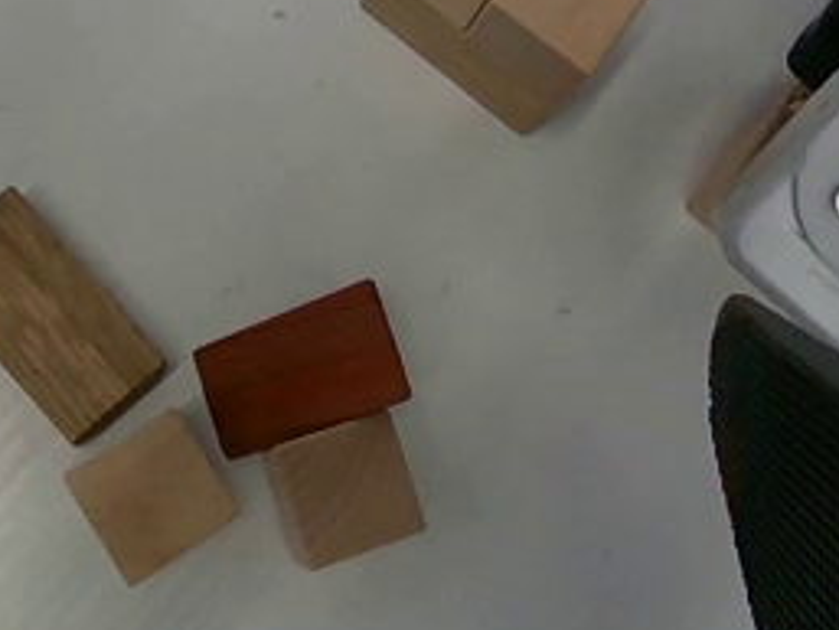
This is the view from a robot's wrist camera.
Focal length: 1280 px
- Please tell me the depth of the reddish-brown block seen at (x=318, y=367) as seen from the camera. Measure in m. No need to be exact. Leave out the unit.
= 0.31
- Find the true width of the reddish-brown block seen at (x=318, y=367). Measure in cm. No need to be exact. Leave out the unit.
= 3
